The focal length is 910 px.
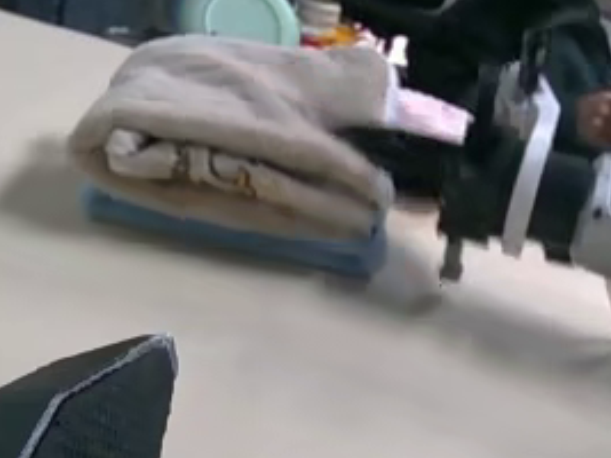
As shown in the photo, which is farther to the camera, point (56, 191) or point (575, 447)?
point (56, 191)

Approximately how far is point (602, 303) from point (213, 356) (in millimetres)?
258

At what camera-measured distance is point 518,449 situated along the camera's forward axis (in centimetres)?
35.6

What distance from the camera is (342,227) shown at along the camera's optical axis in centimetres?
47.1

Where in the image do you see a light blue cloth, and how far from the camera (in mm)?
(241, 241), 474 mm

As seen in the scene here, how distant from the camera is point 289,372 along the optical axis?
14.72 inches

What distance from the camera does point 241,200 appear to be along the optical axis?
1.522 feet

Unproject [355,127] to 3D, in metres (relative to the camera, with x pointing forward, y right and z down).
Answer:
(0.487, 0.027, -0.054)

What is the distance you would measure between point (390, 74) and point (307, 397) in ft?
0.743

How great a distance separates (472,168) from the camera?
1.486ft

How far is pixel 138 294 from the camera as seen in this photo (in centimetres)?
40.8

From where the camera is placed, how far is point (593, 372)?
43.3 centimetres

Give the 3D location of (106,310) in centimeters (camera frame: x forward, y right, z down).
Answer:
(38.9, -8.3, 3.5)

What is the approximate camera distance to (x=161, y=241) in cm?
46.5

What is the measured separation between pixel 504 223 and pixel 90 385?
384mm

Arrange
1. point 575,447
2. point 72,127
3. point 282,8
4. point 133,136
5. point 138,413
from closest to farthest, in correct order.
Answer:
point 138,413 → point 575,447 → point 133,136 → point 72,127 → point 282,8

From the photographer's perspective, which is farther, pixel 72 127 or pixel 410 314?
pixel 72 127

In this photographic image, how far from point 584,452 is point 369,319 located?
4.79 inches
